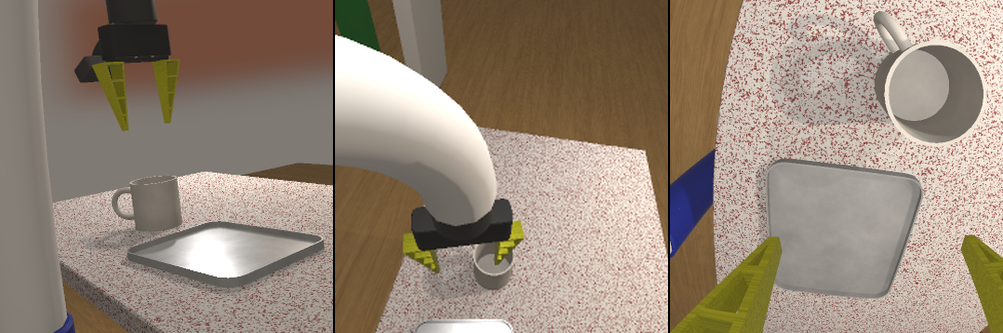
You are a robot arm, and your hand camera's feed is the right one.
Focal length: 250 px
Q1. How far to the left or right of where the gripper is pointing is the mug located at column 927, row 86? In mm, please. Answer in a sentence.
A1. Taken left-right from the claw, the mug located at column 927, row 86 is located 66 mm right.

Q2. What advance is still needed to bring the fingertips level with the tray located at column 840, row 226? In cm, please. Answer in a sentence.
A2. Moving straight along its axis, the tool tip reaches the level of the tray located at column 840, row 226 after 16.8 cm.

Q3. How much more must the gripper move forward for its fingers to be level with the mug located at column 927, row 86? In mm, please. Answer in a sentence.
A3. Depth-wise, along the approach, the mug located at column 927, row 86 lies in front of the fingers by 166 mm.

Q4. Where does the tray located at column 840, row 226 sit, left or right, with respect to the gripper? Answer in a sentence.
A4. The side of the gripper that the tray located at column 840, row 226 is on is the left.

